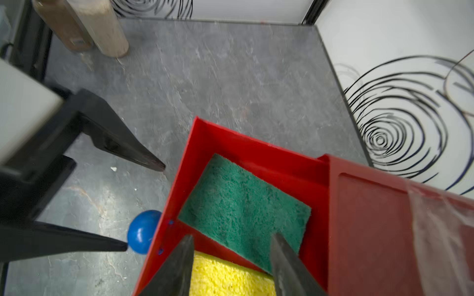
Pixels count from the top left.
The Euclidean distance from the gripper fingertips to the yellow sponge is three inches.
